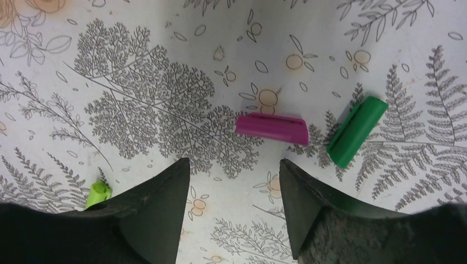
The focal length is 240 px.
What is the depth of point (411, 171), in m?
0.142
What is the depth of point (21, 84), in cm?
16.3
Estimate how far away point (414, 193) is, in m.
0.147
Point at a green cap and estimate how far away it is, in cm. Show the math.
Location: (360, 122)
Edges: (333, 161), (377, 98)
Size in the image = √((377 - 333)² + (161 - 98)²) = 77 px
Physical size ≈ 4.1 cm
Distance = focal length · physical size / size in the image = 240 · 4.1 / 77 = 12.8 cm
